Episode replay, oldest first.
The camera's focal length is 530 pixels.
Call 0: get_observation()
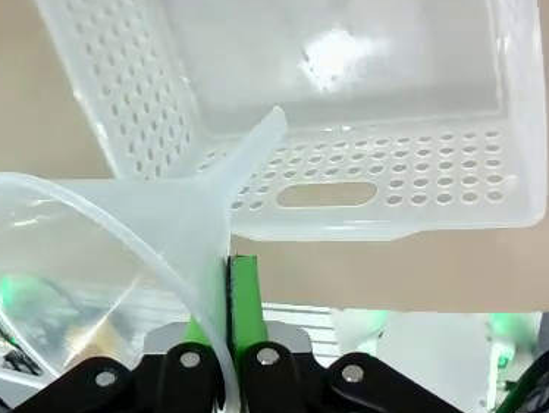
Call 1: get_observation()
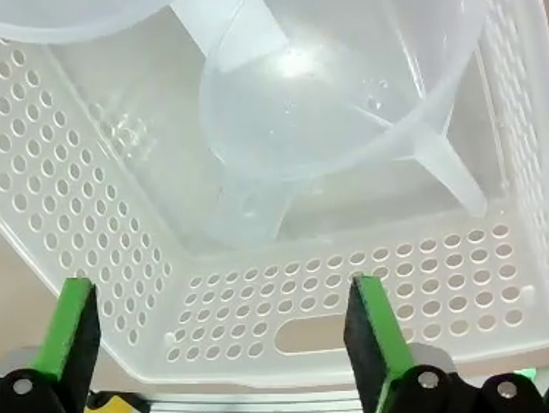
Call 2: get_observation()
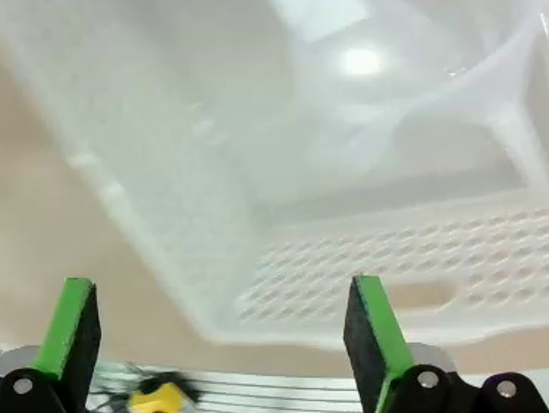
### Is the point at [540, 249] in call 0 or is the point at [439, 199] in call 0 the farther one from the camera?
the point at [540, 249] in call 0

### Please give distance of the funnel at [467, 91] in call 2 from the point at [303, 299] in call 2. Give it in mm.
approx. 132 millimeters

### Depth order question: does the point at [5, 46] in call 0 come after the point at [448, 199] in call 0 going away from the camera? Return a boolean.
true

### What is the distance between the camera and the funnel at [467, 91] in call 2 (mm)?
approx. 231 millimeters

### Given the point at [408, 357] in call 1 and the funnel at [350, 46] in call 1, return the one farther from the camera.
the funnel at [350, 46] in call 1

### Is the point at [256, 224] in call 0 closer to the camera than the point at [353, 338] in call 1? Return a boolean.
false

